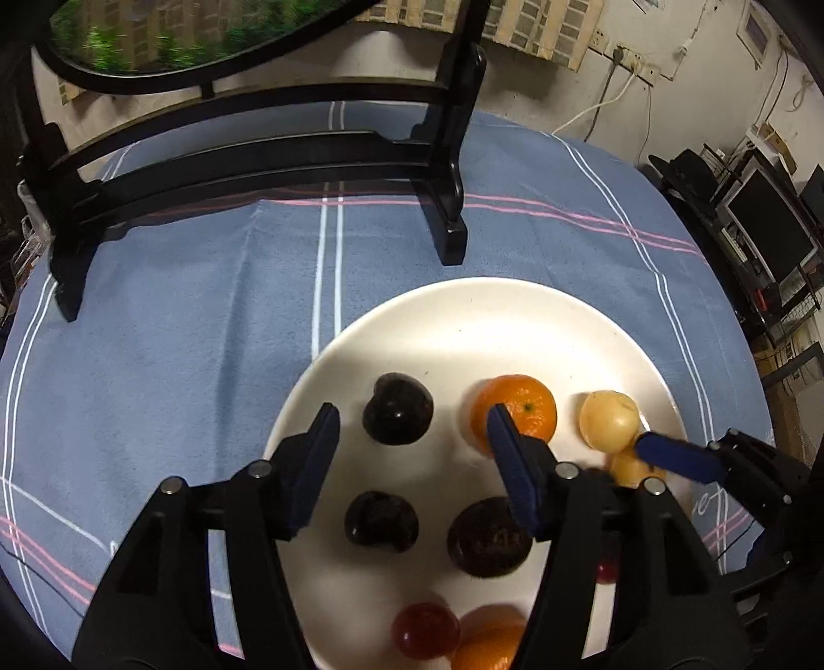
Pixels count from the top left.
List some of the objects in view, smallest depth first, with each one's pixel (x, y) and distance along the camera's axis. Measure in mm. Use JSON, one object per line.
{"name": "dark purple fruit", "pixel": [373, 518], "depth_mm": 113}
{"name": "dark purple fruit", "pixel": [485, 540], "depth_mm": 113}
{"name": "dark purple fruit", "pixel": [399, 411], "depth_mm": 136}
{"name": "yellow round fruit", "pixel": [610, 423], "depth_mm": 141}
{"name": "white plate", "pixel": [452, 336], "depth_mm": 175}

